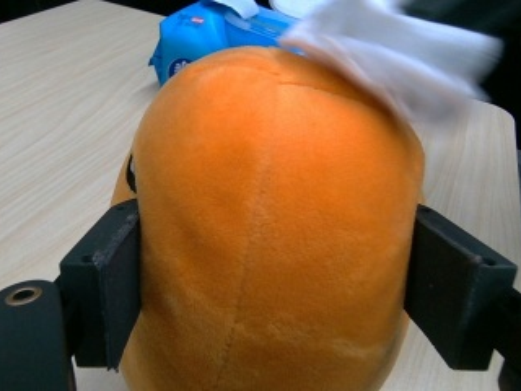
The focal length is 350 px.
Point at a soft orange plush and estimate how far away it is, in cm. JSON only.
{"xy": [277, 158], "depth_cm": 6.7}
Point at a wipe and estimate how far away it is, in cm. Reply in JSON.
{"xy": [419, 61], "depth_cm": 8.1}
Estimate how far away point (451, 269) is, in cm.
7.3
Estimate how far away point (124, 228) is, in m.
0.077
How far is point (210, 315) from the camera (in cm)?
7.1
